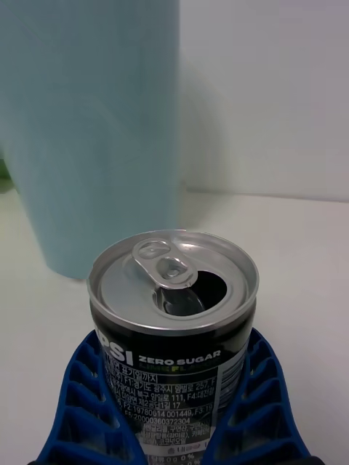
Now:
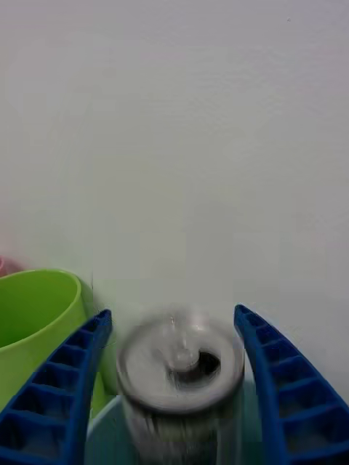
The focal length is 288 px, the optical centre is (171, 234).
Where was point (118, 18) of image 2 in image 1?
out of view
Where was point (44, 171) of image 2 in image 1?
out of view
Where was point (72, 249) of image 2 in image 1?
out of view
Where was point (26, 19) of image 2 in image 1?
out of view
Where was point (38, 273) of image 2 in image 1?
out of view
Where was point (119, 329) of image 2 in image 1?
out of view
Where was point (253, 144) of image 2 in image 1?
out of view
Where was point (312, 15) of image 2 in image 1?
out of view
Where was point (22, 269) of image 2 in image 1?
out of view
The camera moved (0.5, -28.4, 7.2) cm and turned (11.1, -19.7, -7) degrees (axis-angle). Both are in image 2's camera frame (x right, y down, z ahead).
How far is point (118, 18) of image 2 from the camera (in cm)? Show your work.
Match in image 1: out of view, so can't triangulate
Depth by eye: about 22.5 cm
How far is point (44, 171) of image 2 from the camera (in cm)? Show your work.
Match in image 1: out of view, so can't triangulate
Depth by eye: about 34.6 cm
